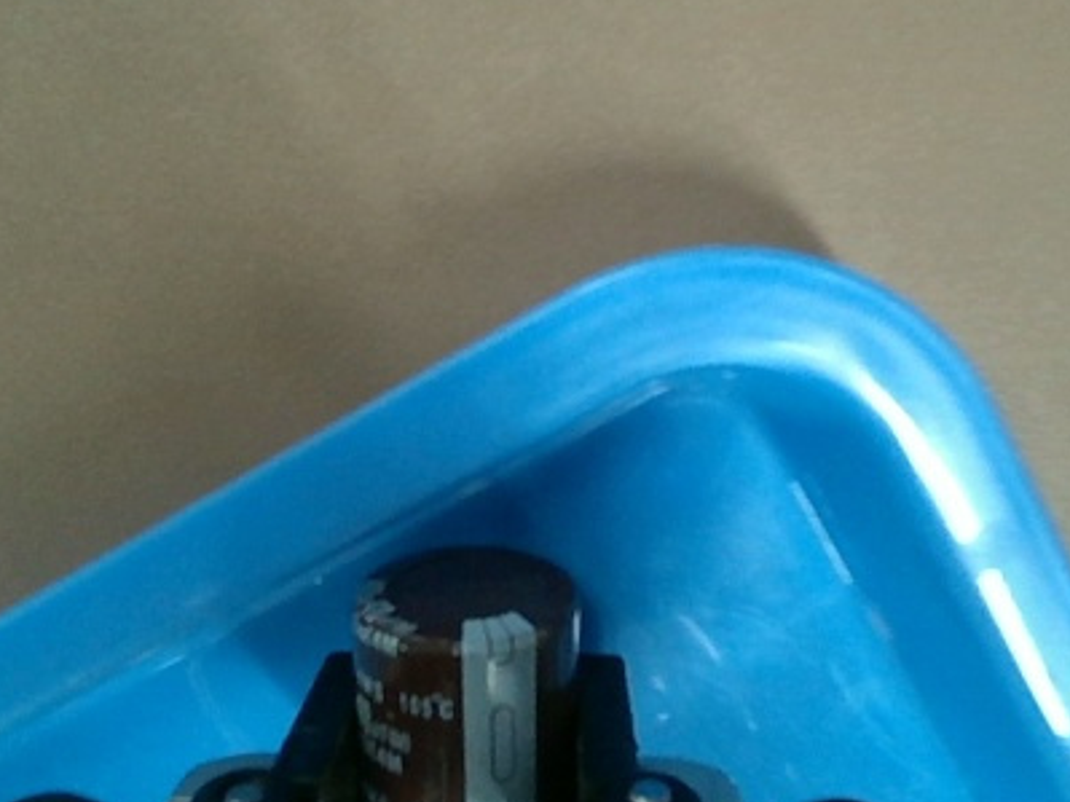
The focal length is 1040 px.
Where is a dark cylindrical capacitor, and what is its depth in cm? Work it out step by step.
Pixel: (465, 631)
Edges: (366, 752), (572, 752)
Size in the image = 572 - 366 = 206 px
True size ≈ 2.6 cm
Distance = focal length * true size / size in the image = 1040 * 2.6 / 206 = 13.1 cm
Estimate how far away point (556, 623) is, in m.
0.130
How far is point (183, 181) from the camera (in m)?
0.147
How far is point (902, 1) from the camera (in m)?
0.142
